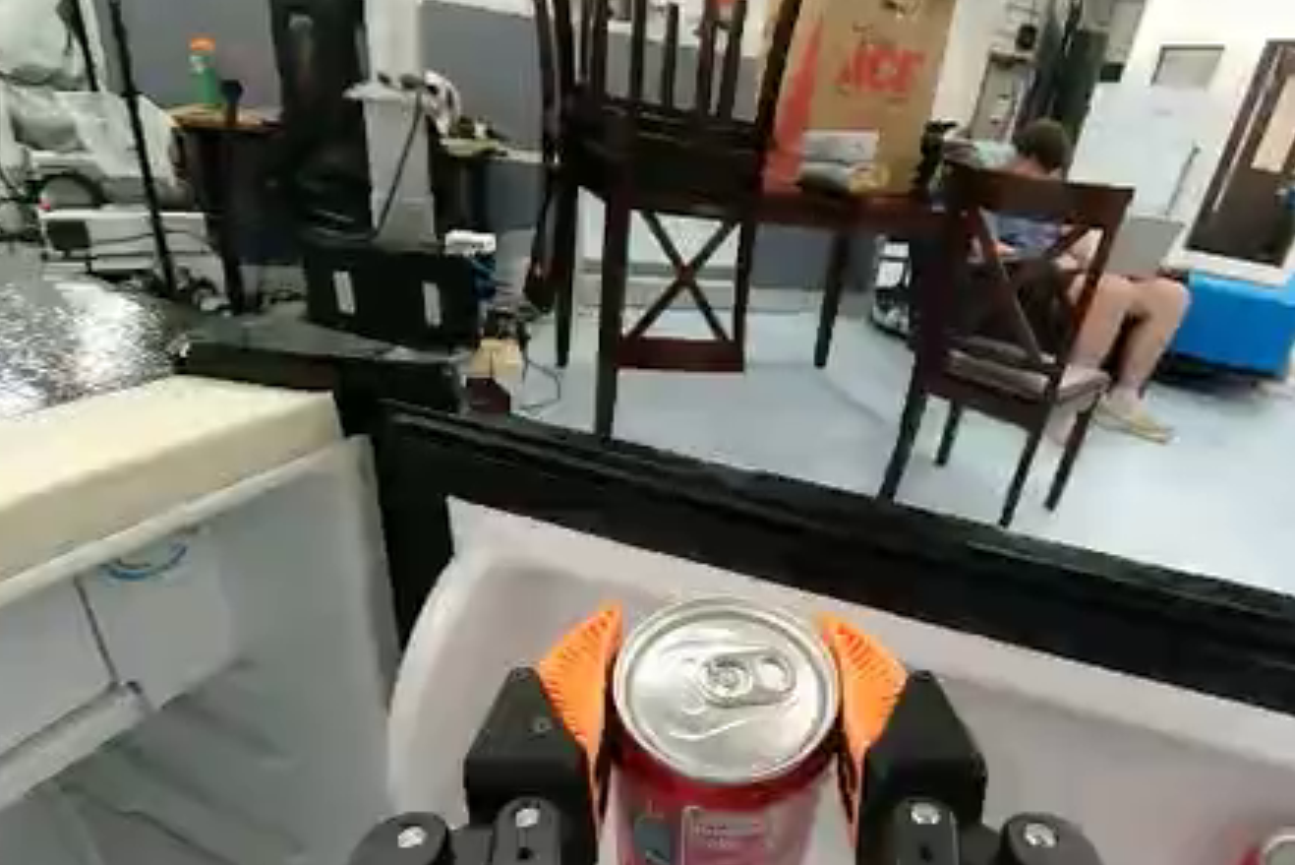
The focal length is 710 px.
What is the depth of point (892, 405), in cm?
276.4
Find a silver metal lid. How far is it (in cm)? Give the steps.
Location: (721, 683)
Endpoints: (615, 690), (836, 690)
Apparent span = 836 - 615 = 221 px
Physical span ≈ 5.3 cm
Distance = focal length × physical span / apparent span = 710 × 5.3 / 221 = 17.0 cm
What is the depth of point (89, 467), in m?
0.193
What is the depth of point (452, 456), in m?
0.262
